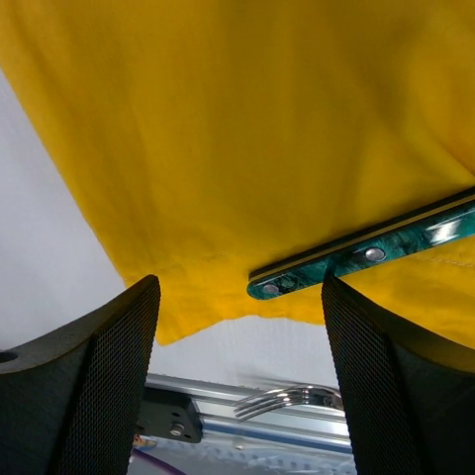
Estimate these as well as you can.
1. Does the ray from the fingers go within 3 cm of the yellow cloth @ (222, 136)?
nope
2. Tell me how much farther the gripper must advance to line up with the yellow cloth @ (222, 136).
0.7 in
